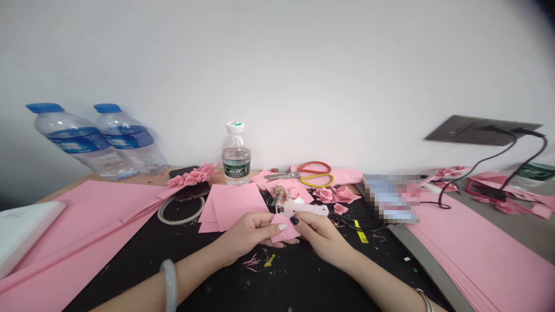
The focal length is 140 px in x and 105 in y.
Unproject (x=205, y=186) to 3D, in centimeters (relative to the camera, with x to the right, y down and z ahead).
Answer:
(-18.7, 10.3, 35.3)

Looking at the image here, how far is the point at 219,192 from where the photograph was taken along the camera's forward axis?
32.1 centimetres

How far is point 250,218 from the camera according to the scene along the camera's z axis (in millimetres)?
229

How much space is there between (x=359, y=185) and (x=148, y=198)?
0.537 m

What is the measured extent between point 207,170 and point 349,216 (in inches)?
14.92

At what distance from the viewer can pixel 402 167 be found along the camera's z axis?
486 mm

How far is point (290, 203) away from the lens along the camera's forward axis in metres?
0.307

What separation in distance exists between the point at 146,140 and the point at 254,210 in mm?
321

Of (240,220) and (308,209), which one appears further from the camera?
(308,209)

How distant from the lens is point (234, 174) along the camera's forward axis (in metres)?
0.318

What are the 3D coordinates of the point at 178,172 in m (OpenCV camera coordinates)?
(-0.277, 0.059, 0.384)

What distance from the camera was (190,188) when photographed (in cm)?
34.7

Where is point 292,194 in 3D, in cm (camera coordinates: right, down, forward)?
(3.7, 12.6, 34.3)

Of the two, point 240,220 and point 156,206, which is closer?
point 240,220

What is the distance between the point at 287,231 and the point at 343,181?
0.874ft

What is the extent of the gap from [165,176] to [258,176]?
0.835 feet

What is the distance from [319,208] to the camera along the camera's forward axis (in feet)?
0.984

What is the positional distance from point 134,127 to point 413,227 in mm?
669

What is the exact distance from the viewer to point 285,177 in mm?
410

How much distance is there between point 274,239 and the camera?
22.5 centimetres
